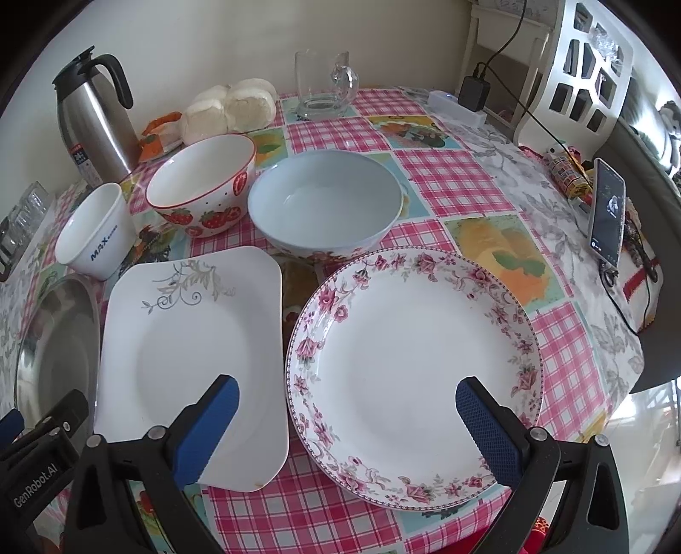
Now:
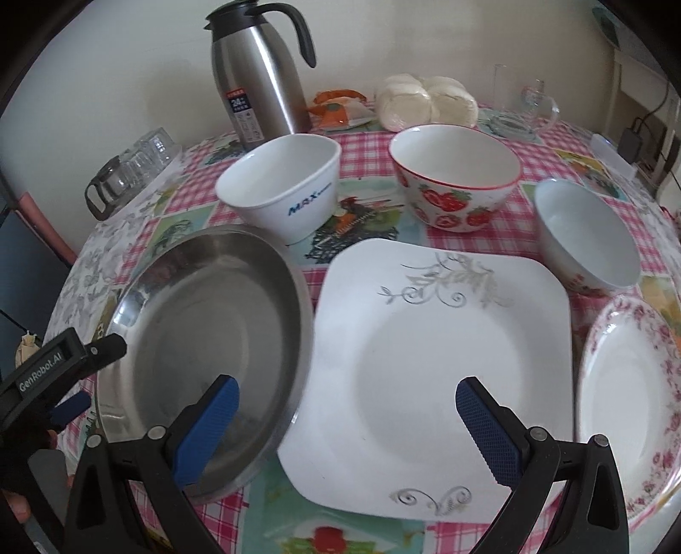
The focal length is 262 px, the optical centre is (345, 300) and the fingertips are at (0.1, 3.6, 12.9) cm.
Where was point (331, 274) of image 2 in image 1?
[110, 302]
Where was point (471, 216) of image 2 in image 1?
[205, 222]
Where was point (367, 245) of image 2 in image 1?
[130, 272]
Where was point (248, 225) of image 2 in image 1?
[76, 273]
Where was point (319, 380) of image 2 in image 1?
[111, 386]
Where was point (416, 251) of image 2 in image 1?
[161, 267]
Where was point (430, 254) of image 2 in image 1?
[170, 266]
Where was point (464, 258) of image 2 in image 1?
[193, 262]
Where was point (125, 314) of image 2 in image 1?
[25, 360]
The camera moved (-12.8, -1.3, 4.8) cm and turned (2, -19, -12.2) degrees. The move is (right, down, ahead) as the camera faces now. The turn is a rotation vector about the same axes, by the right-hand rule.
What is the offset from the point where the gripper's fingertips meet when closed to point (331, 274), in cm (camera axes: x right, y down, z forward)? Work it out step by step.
In image 1: (110, 302)
Lens distortion: too large to triangulate
Estimated depth ≈ 16.9 cm
Right of the camera = (x − centre x) × depth / focal length = (331 − 345) × 16.9 / 262 = -0.9 cm
Down from the camera = (y − centre y) × depth / focal length = (274 − 300) × 16.9 / 262 = -1.7 cm
Offset = (right, down, depth) − fingertips = (-0.9, -1.7, 16.9) − (0.1, 3.6, 12.9) = (-1.0, -5.3, 4.0) cm
Would closing now pinch that exact spot? no
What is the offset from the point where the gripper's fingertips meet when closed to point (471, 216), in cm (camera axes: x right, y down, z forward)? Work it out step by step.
In image 1: (205, 222)
Lens distortion: too large to triangulate
Estimated depth ≈ 17.3 cm
Right of the camera ≈ 9.5 cm
Down from the camera ≈ -6.3 cm
Offset = (right, down, depth) − fingertips = (9.5, -6.3, 17.3) − (0.1, 3.6, 12.9) = (9.4, -9.9, 4.4) cm
Would closing now pinch that exact spot? no
